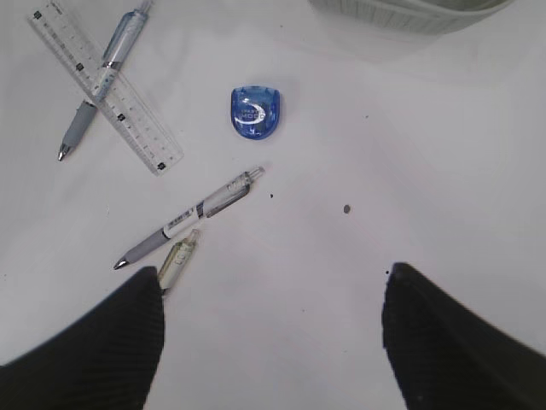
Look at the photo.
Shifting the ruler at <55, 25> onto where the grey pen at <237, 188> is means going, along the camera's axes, 15.1 cm right, 13.4 cm down and 1.7 cm back.
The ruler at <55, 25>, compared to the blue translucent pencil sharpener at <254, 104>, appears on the left side in the image.
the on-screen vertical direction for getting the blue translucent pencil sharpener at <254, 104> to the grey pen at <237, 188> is down
